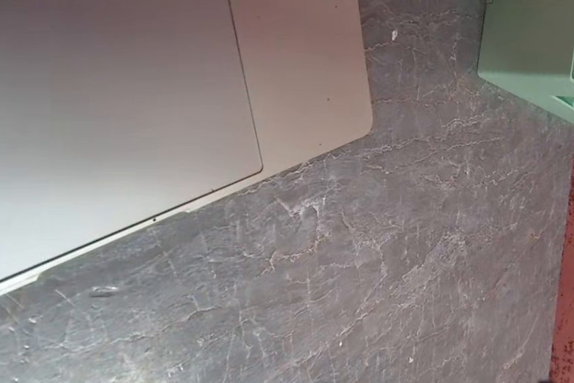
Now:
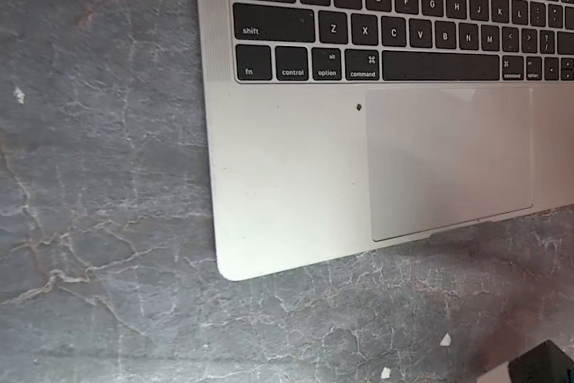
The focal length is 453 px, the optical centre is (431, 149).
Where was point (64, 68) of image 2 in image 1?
out of view
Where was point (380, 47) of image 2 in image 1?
out of view
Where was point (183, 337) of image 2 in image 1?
out of view
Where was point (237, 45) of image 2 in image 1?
out of view
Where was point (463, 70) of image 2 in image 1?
out of view
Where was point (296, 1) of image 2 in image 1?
out of view
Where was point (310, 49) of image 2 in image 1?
out of view
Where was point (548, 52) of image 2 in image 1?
out of view
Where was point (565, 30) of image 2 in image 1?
out of view
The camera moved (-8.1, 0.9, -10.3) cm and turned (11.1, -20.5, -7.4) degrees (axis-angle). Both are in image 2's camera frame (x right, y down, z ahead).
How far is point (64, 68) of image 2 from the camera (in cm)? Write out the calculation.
In image 1: out of view, so can't triangulate
Depth by eye ≈ 19.2 cm
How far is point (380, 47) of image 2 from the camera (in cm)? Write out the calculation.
In image 1: out of view, so can't triangulate
Depth by eye ≈ 26.8 cm
